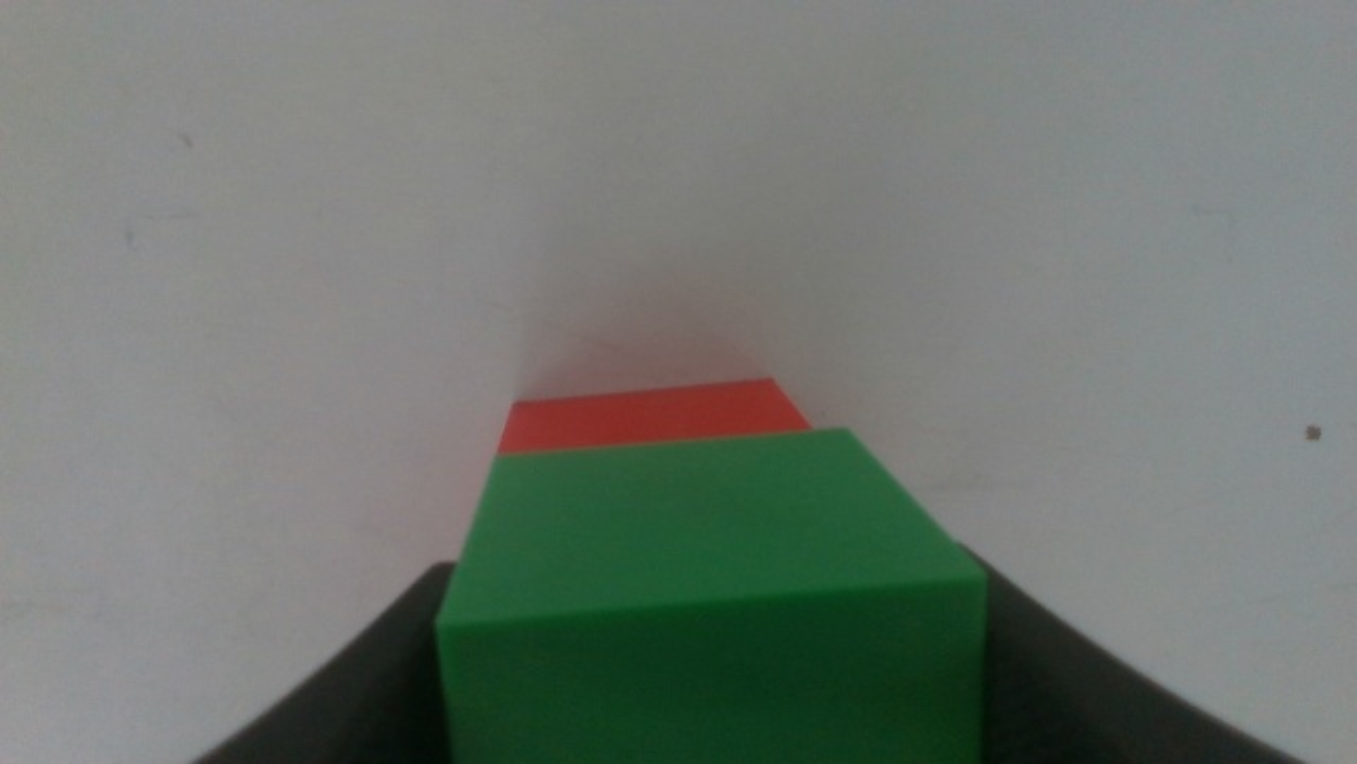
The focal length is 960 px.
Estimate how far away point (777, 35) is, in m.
0.170
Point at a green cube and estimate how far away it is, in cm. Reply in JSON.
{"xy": [713, 605], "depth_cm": 9.2}
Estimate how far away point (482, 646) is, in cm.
8.9
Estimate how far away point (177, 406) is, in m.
0.175
